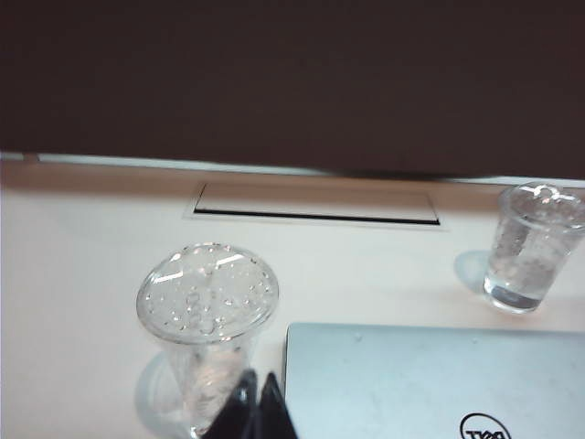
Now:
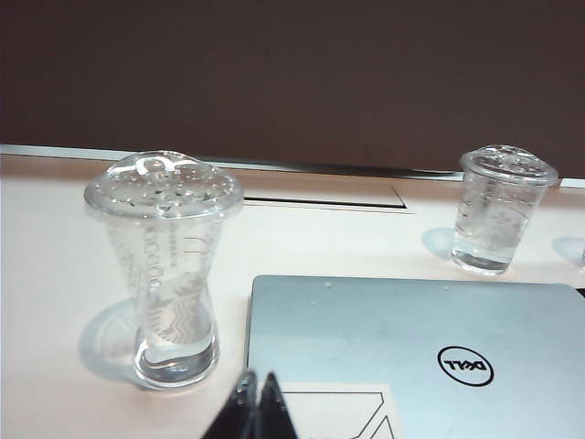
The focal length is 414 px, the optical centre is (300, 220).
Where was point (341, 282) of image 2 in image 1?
[371, 331]
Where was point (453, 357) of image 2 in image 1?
[475, 426]
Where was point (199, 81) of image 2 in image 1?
[233, 94]
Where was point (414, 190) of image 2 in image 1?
[449, 199]
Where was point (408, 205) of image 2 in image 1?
[441, 220]
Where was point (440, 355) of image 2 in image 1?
[462, 423]
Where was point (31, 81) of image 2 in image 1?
[71, 97]
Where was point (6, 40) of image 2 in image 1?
[45, 58]
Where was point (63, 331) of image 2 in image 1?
[121, 381]
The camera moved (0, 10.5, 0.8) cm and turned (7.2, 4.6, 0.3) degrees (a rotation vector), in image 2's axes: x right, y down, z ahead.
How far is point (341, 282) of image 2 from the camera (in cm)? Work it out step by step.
Match in image 1: (371, 331)
Lens distortion: small
With the camera's turn undone = (371, 331) rotated by (-7.2, -4.6, -0.3) degrees = (340, 387)
Parallax in y = 387 − 282 = 105 px
Pixels from centre = 387 − 220 = 167 px
Depth = (focal length × move down − pixels from centre × move ahead) / parallax = (414 × 10.5 − 167 × 0.8) / 105 = (4347 − 133.6) / 105 = 4213.4 / 105 = 40.1 cm
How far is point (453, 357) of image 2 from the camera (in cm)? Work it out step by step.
Match in image 1: (475, 426)
Lens distortion: small
With the camera's turn undone = (475, 426) rotated by (-7.2, -4.6, -0.3) degrees = (449, 487)
Parallax in y = 487 − 357 = 130 px
Pixels from centre = 487 − 220 = 267 px
Depth = (focal length × move down − pixels from centre × move ahead) / parallax = (414 × 10.5 − 267 × 0.8) / 130 = (4347 − 213.6) / 130 = 4133.4 / 130 = 31.8 cm
